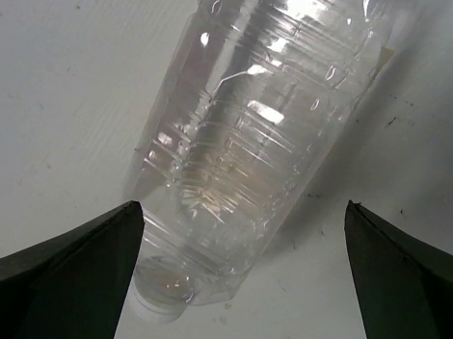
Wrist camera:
> Is the bottle at x=299, y=20 leftwards compared to the claw?
No
> Measured only along the gripper's pointing direction, how far away from the fingertips is the bottle at x=299, y=20?
115 millimeters
